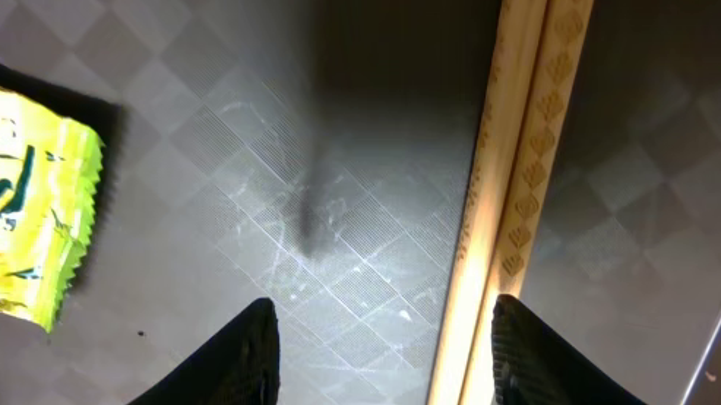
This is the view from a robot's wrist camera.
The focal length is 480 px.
In the wrist-mounted camera's picture, how far above or below the tool's aim does the yellow-green wrapper seen at (6, 158) appear? Measure in cm.
=> Nudge it 2.9 cm up.
Compared with the jaws, is the yellow-green wrapper seen at (6, 158) on the left or the right?
=> Pretty sure it's left.
From the tips of the fingers, how far forward along the approach axis is the yellow-green wrapper seen at (6, 158)? Measure in cm.
=> Still 2.3 cm.
